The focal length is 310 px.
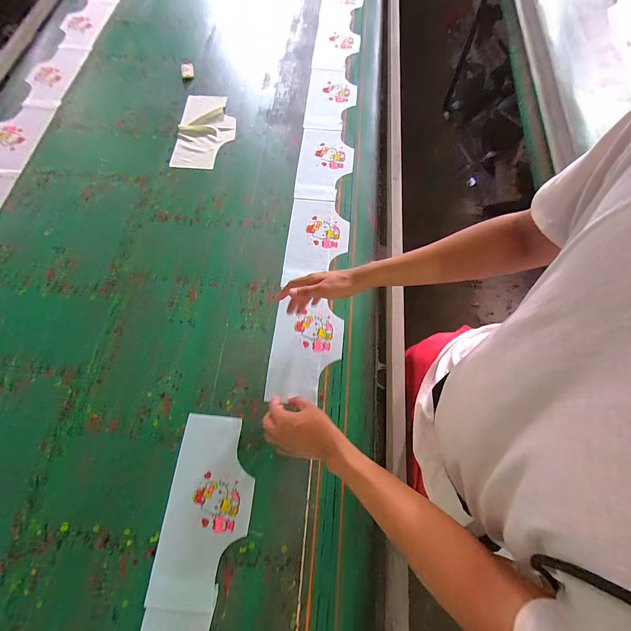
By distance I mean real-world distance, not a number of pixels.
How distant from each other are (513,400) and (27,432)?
2.837ft

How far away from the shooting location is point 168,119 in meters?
0.989

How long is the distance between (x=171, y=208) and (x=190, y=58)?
66.1 centimetres

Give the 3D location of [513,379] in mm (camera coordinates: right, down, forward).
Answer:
(182, 59, 289)

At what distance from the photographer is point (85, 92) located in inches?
43.58

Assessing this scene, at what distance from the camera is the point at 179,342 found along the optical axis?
0.710 meters

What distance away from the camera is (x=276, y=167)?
0.938 m

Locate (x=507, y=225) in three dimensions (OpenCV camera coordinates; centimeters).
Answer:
(28.5, -13.4, 46.6)

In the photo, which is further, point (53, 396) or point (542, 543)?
point (53, 396)

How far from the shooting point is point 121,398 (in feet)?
2.124

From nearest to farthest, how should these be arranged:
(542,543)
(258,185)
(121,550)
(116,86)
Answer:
(542,543), (121,550), (258,185), (116,86)

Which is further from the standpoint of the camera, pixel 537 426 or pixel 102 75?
pixel 102 75

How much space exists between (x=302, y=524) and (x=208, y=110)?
46.41 inches

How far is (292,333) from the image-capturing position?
70.1 centimetres

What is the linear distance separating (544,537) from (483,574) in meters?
0.202

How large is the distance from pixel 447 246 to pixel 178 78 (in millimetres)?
1109

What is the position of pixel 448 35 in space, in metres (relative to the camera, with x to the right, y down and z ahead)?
(0.857, -1.801, 2.021)

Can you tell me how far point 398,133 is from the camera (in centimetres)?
88.9

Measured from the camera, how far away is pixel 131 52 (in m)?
1.182

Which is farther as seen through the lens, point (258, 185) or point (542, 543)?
point (258, 185)

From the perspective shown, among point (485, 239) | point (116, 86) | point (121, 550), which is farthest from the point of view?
point (116, 86)

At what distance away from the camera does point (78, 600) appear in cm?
53.6

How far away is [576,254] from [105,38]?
5.597 ft
